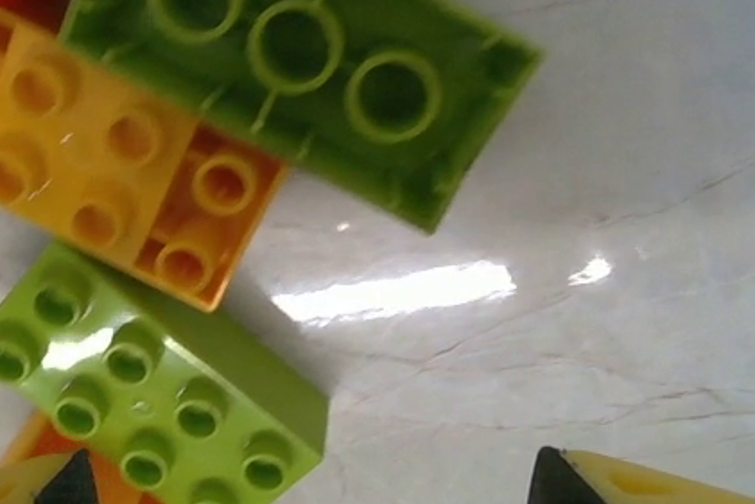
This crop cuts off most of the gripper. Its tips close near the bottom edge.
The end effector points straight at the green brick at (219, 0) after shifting 1 centimetre left and 6 centimetres up.
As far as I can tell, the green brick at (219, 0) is 10 centimetres from the camera.
